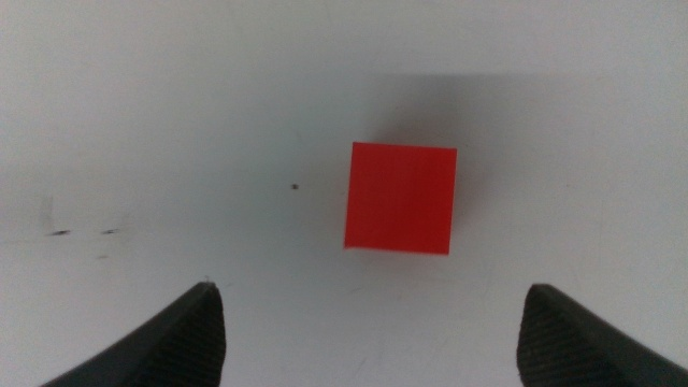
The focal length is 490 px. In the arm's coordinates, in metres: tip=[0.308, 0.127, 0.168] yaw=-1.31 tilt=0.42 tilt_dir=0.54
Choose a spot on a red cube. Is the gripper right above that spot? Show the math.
Red cube: at (400, 205)
Spot straight below the gripper: (390, 261)
Offset right in the picture ~ 0.006 m
Offset up in the picture ~ 0.031 m
Picture right, in the arm's axes = (cos(yaw), sin(yaw)) = (cos(-1.31), sin(-1.31)) = (0.258, -0.966)
Picture up, in the arm's axes = (-sin(yaw), cos(yaw)) = (0.966, 0.258)
Move = offset right * picture right + offset up * picture up = 0.006 * (0.258, -0.966) + 0.031 * (0.966, 0.258) = (0.031, 0.002) m
New position = tip + move = (0.308, 0.127) + (0.031, 0.002) = (0.339, 0.129) m
Distance to move = sqrt(0.031**2 + 0.002**2) = 0.031 m
Lined up (within 0.02 m)? 0.031 >= 0.02, so no
